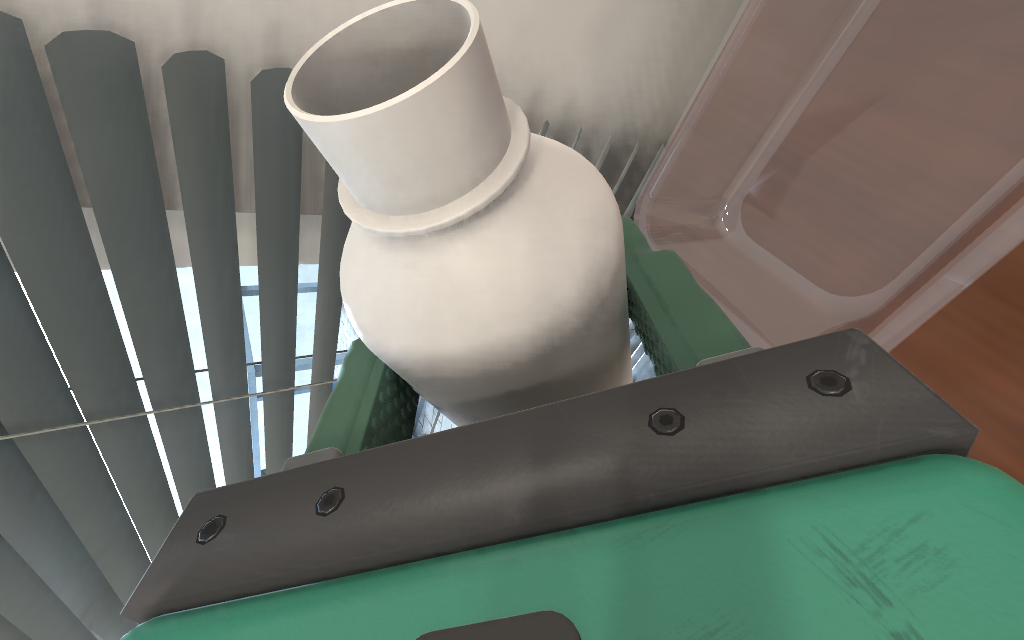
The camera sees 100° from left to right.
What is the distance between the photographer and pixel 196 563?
0.063m

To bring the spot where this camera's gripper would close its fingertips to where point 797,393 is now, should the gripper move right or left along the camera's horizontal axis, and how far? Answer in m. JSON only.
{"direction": "right", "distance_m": 0.037}

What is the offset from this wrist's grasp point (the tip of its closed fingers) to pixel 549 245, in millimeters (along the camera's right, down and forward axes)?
(7, 2, -75)

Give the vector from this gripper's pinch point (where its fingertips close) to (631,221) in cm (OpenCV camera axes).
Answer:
(3.8, -1.5, -1.7)

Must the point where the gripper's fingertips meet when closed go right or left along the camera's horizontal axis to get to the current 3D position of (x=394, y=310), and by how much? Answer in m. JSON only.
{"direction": "left", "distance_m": 0.021}

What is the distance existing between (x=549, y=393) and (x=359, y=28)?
0.077 meters

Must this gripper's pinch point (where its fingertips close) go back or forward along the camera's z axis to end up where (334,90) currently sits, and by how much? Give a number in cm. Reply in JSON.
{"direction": "back", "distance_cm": 7.8}

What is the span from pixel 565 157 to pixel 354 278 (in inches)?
1.94

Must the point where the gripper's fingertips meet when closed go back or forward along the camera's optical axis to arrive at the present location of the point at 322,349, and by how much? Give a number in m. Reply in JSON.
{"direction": "forward", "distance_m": 0.095}

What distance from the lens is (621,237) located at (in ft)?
0.290

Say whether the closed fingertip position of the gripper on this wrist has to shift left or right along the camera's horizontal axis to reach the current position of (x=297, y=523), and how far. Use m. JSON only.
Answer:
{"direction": "left", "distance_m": 0.031}

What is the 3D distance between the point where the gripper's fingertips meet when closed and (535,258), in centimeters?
7.6

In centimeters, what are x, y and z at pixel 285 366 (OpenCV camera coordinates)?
(-13.0, 2.7, 24.8)

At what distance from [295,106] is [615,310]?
0.225 ft

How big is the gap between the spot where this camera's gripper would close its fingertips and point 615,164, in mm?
174

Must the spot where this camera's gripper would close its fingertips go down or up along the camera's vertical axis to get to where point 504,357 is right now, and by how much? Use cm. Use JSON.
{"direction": "down", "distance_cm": 2.2}

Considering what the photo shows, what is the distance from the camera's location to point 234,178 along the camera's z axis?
0.601 feet

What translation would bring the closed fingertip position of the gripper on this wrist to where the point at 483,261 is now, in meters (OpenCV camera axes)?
(-0.004, 0.006, -0.078)

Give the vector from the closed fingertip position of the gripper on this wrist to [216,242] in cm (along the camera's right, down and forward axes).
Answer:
(-12.2, -1.7, 2.8)

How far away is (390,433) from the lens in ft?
0.348
